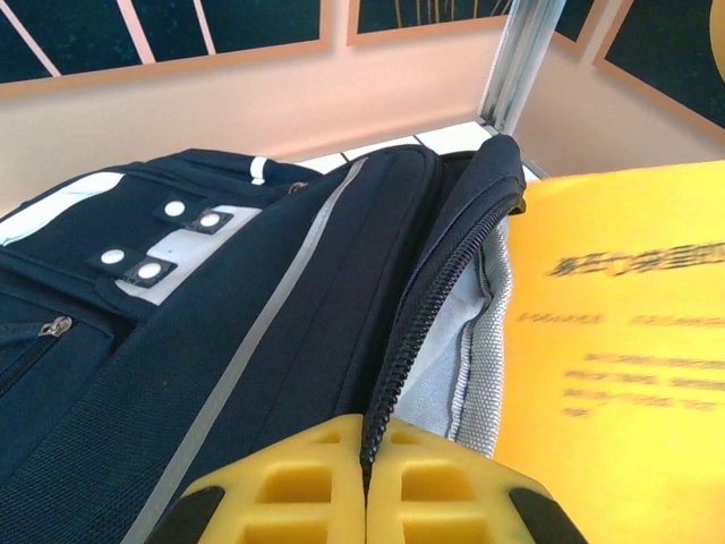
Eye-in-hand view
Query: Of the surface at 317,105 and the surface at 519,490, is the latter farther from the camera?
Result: No
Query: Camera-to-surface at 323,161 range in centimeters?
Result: 50.2 centimetres
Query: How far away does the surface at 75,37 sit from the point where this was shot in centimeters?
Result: 34.8 centimetres
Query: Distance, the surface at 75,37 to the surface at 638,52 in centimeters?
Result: 52.7 centimetres
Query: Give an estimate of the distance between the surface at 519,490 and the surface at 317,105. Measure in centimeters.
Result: 49.3 centimetres
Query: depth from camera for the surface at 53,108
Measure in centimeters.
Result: 37.4 centimetres
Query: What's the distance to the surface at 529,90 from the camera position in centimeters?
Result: 58.8 centimetres
